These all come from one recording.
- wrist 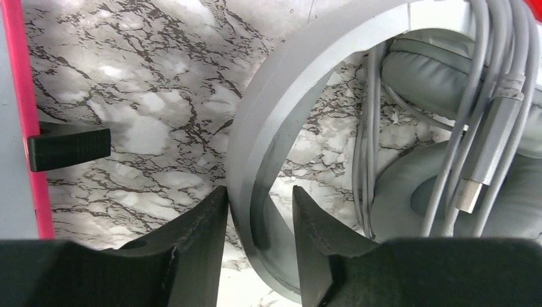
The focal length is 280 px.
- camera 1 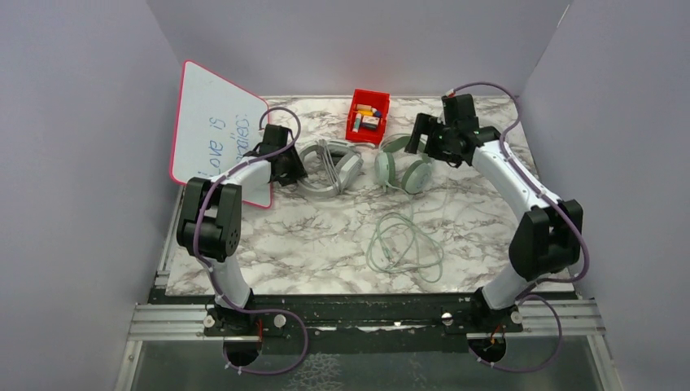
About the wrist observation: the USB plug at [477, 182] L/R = Right
